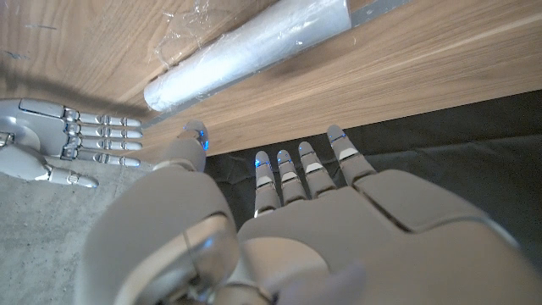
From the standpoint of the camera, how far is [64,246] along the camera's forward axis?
25.36 inches

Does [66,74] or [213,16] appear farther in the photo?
[66,74]

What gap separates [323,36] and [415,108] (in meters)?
0.291

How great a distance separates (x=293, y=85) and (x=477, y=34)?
0.222 meters

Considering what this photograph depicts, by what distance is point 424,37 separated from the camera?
0.224 metres

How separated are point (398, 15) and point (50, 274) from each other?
1.048 metres

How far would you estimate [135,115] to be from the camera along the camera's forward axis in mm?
444

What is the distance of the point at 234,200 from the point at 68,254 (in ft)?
1.965

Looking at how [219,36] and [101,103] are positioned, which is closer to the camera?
[219,36]

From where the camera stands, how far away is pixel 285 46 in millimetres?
187

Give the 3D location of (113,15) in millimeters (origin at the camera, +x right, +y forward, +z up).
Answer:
(-178, 218, 151)

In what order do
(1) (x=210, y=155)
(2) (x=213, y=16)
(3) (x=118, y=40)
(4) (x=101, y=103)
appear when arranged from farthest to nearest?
1. (1) (x=210, y=155)
2. (4) (x=101, y=103)
3. (3) (x=118, y=40)
4. (2) (x=213, y=16)

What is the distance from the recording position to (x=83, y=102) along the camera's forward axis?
39.8 centimetres

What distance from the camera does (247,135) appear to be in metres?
0.513

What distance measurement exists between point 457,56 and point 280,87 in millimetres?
238

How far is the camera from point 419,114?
0.374 meters

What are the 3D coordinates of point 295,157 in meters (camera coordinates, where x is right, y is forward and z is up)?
(0.078, 0.507, 0.001)

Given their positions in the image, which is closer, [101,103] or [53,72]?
[53,72]

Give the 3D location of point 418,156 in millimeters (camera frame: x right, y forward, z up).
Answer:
(280, 348, 2)

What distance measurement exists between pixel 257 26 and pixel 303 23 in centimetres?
4.8

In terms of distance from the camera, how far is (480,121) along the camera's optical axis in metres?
0.319

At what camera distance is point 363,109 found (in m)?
0.372

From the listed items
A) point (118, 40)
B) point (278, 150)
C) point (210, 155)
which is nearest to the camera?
point (118, 40)
